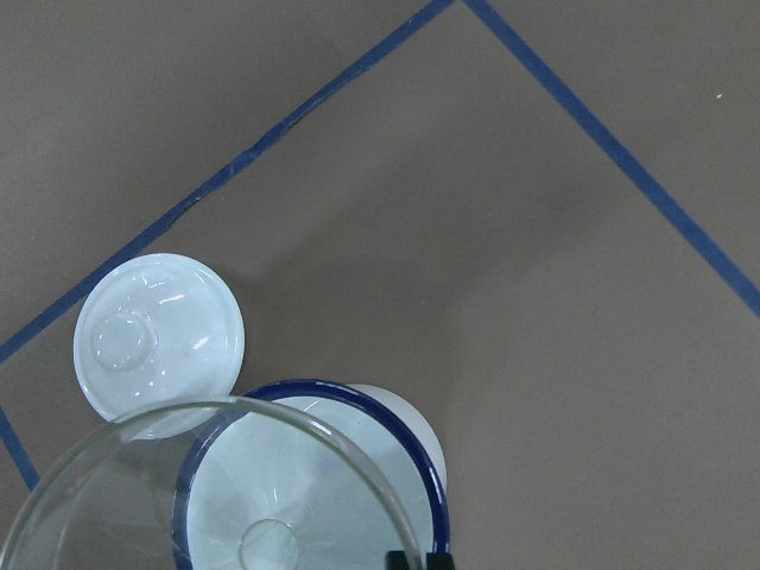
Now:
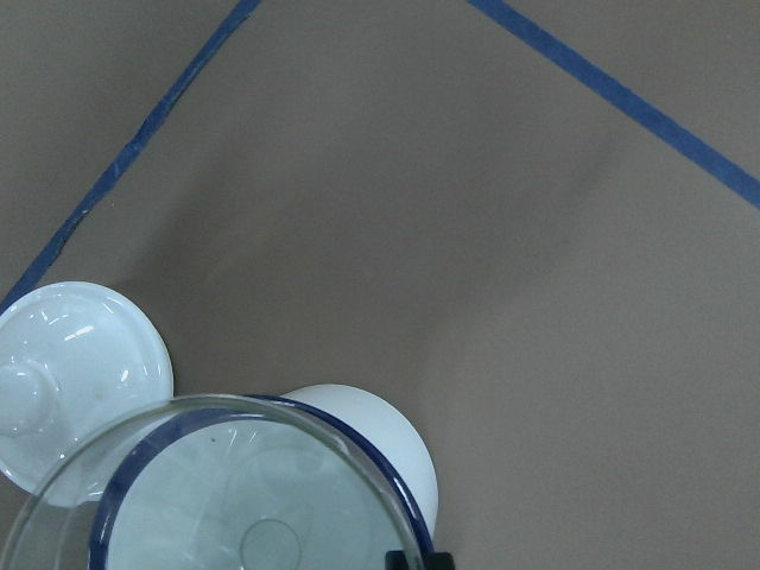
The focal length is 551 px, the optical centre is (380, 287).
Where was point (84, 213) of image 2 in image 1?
[197, 199]
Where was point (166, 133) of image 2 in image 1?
[280, 149]
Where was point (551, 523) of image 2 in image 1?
[535, 540]
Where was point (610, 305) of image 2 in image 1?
[621, 370]
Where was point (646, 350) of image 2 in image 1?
[643, 414]
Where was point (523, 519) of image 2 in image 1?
[512, 532]
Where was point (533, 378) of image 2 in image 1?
[545, 416]
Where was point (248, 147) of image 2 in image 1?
[346, 176]
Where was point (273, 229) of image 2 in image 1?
[353, 247]
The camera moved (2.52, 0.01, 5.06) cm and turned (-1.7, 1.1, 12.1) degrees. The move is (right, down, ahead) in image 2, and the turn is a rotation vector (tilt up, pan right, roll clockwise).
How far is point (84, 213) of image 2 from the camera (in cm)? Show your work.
Match in image 1: (197, 199)
Lens distortion: small
Corrected for the turn = (197, 199) rotated by (1.7, -1.1, -12.1) degrees = (168, 224)
Disparity in x = 168 - 84 = 84 px
Pixels from centre = 168 - 380 = -212 px
Depth = (focal length * move right - pixels from centre * move ahead) / disparity = (551 * 2.52 - (-212) * 5.06) / 84 = (1388.52 - (-1072.72)) / 84 = 2461.24 / 84 = 29.3 cm
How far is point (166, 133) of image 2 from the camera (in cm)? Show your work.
Match in image 1: (280, 149)
Lens distortion: small
Corrected for the turn = (280, 149) rotated by (1.7, -1.1, -12.1) degrees = (240, 157)
Disparity in x = 240 - 166 = 74 px
Pixels from centre = 240 - 380 = -140 px
Depth = (focal length * move right - pixels from centre * move ahead) / disparity = (551 * 2.52 - (-140) * 5.06) / 74 = (1388.52 - (-708.4)) / 74 = 2096.92 / 74 = 28.3 cm
